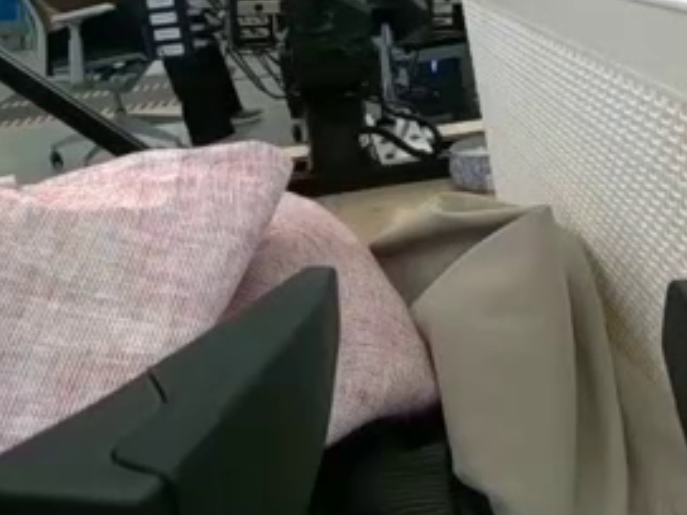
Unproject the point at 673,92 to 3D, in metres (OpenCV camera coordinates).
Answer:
(0.079, -0.039, 0.187)

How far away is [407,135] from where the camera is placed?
79.4 centimetres

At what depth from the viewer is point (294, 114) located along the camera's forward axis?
77.5 cm

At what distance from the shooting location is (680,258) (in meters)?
0.207

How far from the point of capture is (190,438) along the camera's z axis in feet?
0.216

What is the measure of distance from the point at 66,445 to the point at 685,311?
70mm

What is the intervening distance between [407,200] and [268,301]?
62.2 centimetres

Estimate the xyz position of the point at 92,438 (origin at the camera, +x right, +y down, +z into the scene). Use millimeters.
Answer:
(-19, 14, 67)

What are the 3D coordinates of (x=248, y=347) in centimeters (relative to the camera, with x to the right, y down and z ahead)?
(-0.9, 0.9, 8.3)

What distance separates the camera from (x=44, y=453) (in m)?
0.064

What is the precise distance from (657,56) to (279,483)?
0.497 feet

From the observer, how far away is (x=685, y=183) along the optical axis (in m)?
0.193

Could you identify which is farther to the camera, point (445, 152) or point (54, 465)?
point (445, 152)

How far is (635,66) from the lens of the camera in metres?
0.204

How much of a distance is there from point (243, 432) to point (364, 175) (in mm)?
695

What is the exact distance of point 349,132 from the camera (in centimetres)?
75.3

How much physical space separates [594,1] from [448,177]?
53.2 cm

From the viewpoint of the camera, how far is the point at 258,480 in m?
0.078
